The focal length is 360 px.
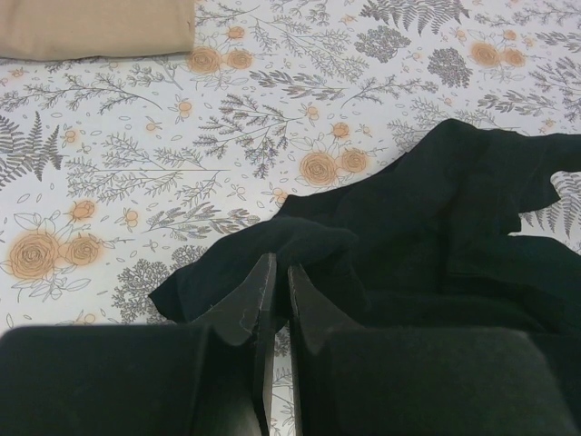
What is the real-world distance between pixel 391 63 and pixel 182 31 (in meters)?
0.248

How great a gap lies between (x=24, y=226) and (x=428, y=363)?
1.247ft

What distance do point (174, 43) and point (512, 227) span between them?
1.305ft

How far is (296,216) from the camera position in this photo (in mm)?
350

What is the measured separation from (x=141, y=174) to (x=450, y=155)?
304 millimetres

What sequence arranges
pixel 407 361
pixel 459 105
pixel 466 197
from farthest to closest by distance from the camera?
pixel 459 105 > pixel 466 197 > pixel 407 361

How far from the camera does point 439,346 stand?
0.033 m

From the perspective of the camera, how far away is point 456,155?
13.58 inches

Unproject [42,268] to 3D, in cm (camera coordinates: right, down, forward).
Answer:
(-21.3, 4.1, 31.0)

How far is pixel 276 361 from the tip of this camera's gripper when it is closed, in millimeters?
191

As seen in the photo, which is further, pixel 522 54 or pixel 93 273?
pixel 522 54

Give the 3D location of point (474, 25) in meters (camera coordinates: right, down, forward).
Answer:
(0.255, -0.261, 0.470)

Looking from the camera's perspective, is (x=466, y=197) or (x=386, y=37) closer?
(x=466, y=197)

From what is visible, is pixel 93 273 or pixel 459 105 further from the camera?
pixel 459 105

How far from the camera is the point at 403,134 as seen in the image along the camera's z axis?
1.316ft

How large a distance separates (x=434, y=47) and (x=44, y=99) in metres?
0.457

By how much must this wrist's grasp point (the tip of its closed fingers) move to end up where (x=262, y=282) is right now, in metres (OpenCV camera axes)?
(-0.005, 0.001, -0.037)

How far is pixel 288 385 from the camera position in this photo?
305 mm

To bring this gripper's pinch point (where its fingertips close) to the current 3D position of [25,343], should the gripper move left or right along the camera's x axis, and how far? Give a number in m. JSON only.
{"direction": "left", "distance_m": 0.023}

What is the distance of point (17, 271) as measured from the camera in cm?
30.7

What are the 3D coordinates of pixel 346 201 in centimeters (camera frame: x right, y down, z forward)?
(6.0, -1.9, 33.7)

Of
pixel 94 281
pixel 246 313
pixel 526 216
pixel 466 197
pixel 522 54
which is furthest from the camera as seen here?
pixel 522 54

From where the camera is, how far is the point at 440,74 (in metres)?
0.436

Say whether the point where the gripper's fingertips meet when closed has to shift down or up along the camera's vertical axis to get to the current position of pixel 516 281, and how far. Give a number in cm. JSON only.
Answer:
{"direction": "down", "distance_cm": 3.5}

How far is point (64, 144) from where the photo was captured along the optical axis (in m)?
0.348

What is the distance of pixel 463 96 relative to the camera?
42.9cm

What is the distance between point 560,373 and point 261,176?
34.1 cm
